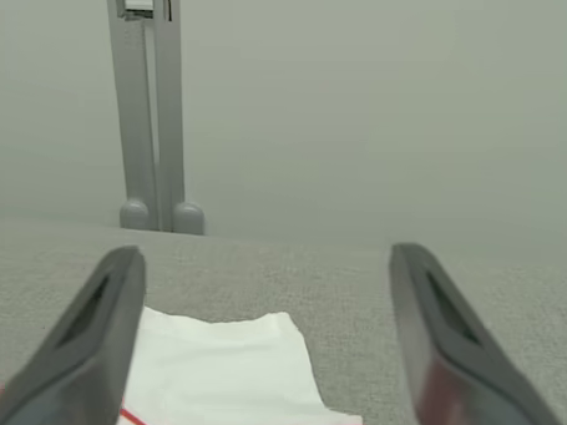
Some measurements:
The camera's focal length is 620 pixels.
> How far away does the surface at (120, 293) sit from the point where this was shot, in centimeters?
It's about 9.5 centimeters away.
> Say whether the surface at (444, 349) is located less than 14 centimeters from the camera that shot this. Yes or no?
yes
> So how far away from us is the surface at (117, 268) in this picture, in centimeters?
Estimated at 10.1 centimeters.
